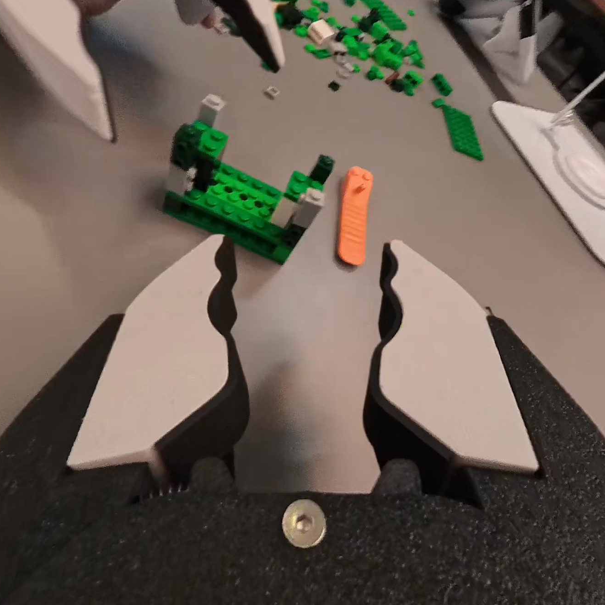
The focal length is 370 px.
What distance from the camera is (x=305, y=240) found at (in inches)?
8.01

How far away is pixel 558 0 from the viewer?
1.494 m

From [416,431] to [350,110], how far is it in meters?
0.276

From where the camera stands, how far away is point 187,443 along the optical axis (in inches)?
2.67

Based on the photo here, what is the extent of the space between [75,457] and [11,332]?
3.76 inches

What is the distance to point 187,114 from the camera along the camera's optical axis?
209mm

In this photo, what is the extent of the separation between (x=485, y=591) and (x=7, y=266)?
17.0cm

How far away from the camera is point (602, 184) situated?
15.02 inches

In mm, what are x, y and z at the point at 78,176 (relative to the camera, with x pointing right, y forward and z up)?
(-103, 166, 59)

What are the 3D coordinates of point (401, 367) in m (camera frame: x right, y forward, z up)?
(0.021, 0.078, -0.013)

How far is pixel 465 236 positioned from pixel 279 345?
174mm

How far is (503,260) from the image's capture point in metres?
0.269

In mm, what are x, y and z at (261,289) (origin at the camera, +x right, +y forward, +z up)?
(-20, 180, 8)

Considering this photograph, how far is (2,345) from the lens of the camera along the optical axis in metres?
0.130

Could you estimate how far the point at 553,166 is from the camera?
37.4cm

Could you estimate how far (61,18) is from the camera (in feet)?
0.398
